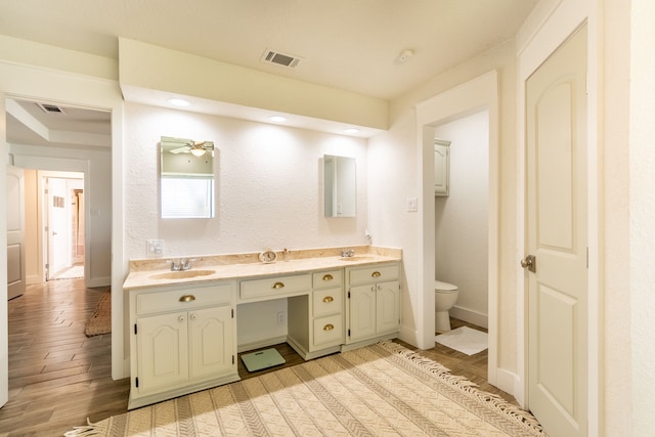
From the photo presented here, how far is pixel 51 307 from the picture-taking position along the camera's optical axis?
13.1 ft

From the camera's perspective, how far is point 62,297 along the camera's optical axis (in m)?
4.52

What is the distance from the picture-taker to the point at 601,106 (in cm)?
109

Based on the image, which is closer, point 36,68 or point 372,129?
point 36,68

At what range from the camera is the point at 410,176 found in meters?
2.82

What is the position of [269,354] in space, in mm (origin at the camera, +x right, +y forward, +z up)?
(-508, 2576, -1197)

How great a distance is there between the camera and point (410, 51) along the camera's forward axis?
2.17m

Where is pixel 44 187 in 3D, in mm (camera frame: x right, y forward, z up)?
(-5411, 5602, 587)

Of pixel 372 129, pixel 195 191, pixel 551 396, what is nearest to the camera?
pixel 551 396

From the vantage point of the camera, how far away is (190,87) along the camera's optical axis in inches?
85.3

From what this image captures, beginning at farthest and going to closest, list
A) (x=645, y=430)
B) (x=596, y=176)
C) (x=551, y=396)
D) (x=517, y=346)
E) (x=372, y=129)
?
(x=372, y=129), (x=517, y=346), (x=551, y=396), (x=596, y=176), (x=645, y=430)

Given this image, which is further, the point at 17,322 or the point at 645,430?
the point at 17,322

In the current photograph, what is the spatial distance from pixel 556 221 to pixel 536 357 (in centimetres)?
81

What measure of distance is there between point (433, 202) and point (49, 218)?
290 inches

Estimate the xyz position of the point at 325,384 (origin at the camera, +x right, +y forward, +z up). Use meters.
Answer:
(-0.01, 2.13, -1.21)

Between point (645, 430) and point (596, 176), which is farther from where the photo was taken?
point (596, 176)

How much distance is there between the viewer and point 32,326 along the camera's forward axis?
3260mm

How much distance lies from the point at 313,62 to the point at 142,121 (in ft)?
4.67

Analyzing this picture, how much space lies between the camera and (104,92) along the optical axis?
218 cm

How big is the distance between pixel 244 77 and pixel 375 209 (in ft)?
6.01

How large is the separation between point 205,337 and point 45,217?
593 cm

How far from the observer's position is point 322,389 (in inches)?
81.4

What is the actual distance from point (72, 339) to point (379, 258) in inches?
126
